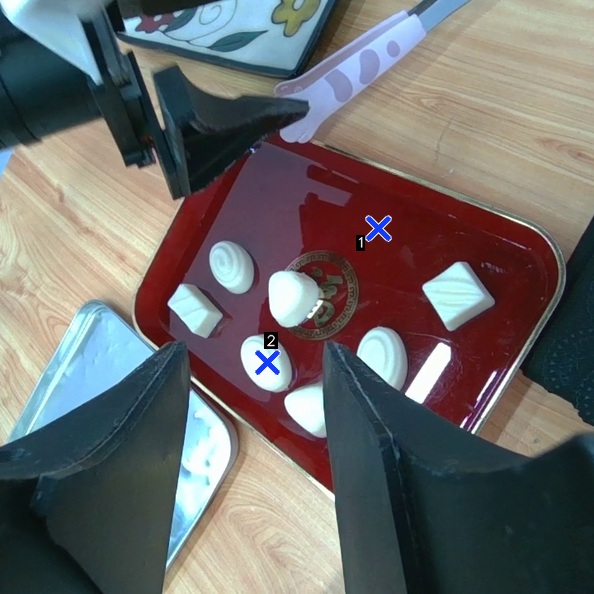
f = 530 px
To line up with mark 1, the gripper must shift right.
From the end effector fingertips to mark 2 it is 17.0 cm.
